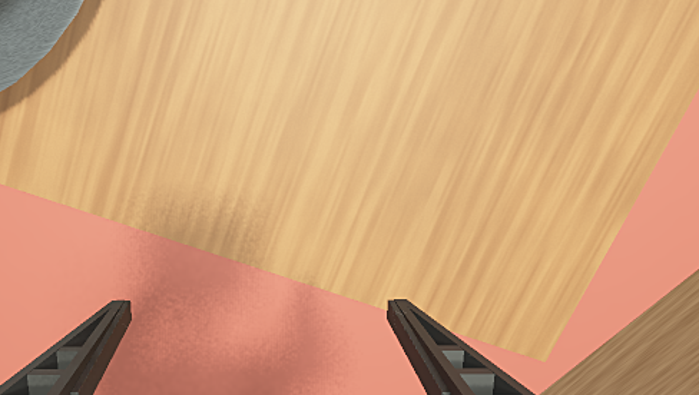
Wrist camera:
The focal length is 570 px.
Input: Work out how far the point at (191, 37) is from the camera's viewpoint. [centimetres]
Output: 25.9
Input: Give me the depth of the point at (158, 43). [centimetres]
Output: 25.7
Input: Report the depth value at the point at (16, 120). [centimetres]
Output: 25.4
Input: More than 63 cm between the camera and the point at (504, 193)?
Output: Nope
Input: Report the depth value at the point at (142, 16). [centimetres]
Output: 25.3
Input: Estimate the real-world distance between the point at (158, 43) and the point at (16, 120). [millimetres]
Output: 80
